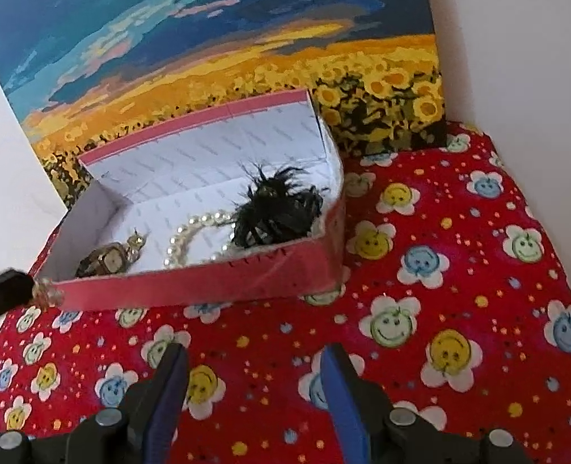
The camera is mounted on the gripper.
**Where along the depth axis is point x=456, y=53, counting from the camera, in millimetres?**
309 millimetres.

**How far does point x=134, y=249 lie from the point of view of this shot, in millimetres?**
323 millimetres, roughly.

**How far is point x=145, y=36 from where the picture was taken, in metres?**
Looks like 0.287 metres.

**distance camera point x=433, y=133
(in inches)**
I'd say 12.8 inches.

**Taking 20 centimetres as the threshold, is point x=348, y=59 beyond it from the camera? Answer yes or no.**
Yes

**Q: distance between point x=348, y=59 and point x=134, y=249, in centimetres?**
Looks like 27.7 centimetres.

